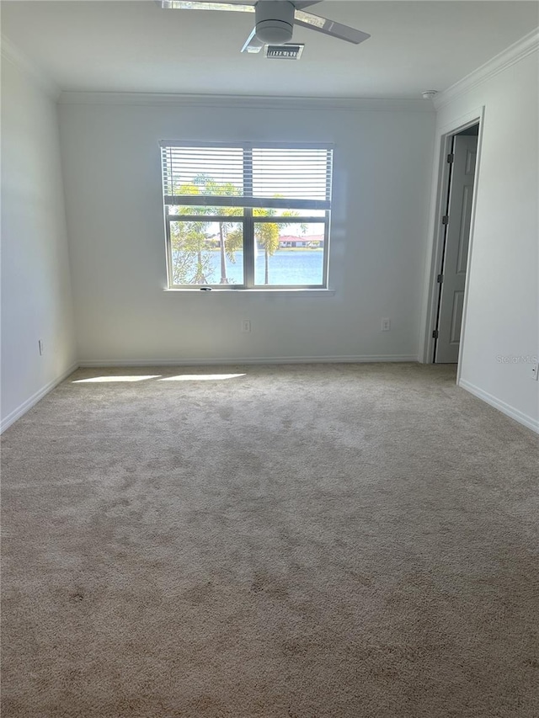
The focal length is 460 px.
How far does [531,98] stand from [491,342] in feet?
5.75

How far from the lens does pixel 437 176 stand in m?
4.62

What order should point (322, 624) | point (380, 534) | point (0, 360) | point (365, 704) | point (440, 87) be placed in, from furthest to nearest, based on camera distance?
point (440, 87)
point (0, 360)
point (380, 534)
point (322, 624)
point (365, 704)

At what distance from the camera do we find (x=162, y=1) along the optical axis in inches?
79.6

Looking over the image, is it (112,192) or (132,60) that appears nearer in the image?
(132,60)

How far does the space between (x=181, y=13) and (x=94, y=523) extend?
2.85 meters

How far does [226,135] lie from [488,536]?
4.06 m

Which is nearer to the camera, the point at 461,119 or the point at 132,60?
the point at 132,60

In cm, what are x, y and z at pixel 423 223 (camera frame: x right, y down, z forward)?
(160, -141, 481)

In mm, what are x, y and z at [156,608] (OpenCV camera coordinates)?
(-406, 896, 1653)

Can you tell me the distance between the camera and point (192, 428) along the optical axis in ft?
10.7

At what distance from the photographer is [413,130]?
460 centimetres

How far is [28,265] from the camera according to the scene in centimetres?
362

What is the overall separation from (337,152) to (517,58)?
67.7 inches

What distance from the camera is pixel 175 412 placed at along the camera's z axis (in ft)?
11.6

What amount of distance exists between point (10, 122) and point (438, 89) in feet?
11.7

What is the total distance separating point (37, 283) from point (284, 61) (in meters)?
2.60

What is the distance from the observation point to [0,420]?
124 inches

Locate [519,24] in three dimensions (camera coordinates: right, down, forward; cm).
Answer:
(155, -207, 286)

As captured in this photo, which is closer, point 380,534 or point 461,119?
point 380,534

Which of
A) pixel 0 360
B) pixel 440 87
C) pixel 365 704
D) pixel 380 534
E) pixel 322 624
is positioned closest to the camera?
pixel 365 704

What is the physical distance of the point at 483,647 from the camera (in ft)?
4.93

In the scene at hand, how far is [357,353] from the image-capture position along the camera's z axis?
506cm
